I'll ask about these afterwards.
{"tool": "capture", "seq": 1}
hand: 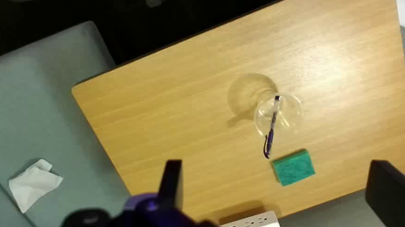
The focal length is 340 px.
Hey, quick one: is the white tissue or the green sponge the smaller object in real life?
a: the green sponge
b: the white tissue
a

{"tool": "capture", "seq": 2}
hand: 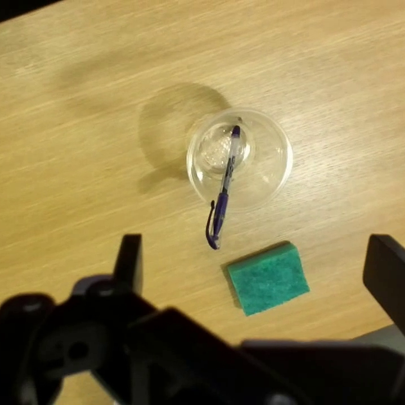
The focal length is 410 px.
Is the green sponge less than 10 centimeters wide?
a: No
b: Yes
b

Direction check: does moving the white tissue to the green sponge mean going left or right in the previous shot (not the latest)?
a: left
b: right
b

